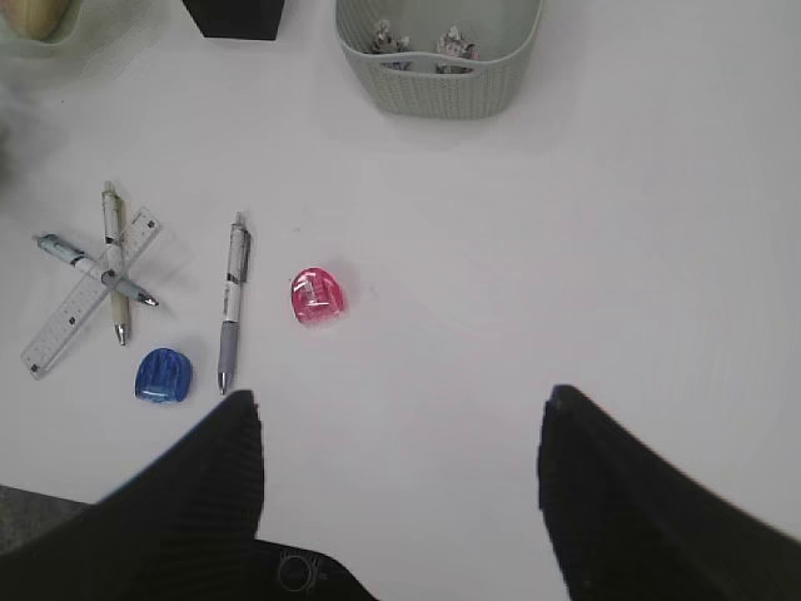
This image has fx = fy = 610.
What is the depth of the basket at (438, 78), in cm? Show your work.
Real size ≈ 13.3 cm
Opposite edges: (347, 60), (528, 60)
Apparent size = 528 - 347 = 181 px
Depth = focal length · real size / apparent size = 610 · 13.3 / 181 = 44.8 cm
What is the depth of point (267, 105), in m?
0.552
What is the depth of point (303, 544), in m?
0.431
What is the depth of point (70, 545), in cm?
7.0
